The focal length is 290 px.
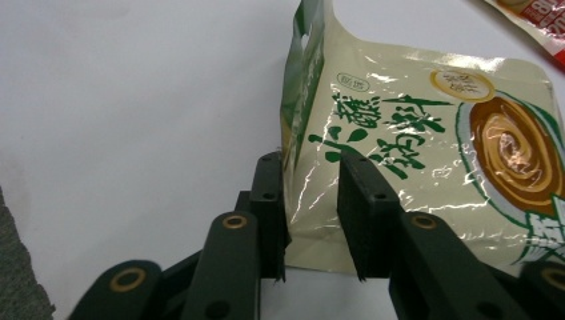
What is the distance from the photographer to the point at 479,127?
127 millimetres

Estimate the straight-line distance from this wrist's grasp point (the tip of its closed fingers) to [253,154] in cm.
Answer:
2.8

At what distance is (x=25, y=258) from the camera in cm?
10.1

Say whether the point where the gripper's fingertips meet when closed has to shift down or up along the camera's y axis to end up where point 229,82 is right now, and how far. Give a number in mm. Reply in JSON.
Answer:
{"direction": "up", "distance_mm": 46}

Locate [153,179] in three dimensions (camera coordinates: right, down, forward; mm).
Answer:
(-53, 8, 119)

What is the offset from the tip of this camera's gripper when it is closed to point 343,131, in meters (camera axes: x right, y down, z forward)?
(0.018, -0.021, 0.019)

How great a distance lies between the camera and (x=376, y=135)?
13.1 cm

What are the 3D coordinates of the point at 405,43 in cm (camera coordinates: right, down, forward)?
(7.2, -6.8, 16.9)

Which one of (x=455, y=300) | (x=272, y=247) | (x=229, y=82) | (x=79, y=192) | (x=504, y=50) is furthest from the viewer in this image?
(x=504, y=50)

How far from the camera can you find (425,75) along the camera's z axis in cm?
14.9

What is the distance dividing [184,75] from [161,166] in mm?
50

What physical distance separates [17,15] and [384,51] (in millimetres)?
197

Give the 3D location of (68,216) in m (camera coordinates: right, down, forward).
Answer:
(-0.081, 0.021, 0.109)

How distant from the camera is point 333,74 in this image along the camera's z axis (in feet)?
0.494

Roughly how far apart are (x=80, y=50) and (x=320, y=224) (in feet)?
0.480

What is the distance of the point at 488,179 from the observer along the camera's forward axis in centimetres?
11.8

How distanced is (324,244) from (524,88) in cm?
12.6

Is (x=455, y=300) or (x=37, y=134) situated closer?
(x=455, y=300)

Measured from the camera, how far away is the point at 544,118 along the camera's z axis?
127 millimetres

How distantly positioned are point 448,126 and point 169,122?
4.94 inches

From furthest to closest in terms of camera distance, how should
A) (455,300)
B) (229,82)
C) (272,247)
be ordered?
1. (229,82)
2. (272,247)
3. (455,300)

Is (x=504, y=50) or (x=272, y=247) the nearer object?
(x=272, y=247)

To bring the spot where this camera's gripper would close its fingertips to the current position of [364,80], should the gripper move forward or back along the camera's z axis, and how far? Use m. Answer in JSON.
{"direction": "forward", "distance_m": 0.037}

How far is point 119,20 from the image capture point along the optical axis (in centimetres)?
15.6

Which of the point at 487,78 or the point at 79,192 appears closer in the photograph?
the point at 79,192

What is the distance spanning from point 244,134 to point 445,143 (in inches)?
3.49

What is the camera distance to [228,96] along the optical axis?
0.140m
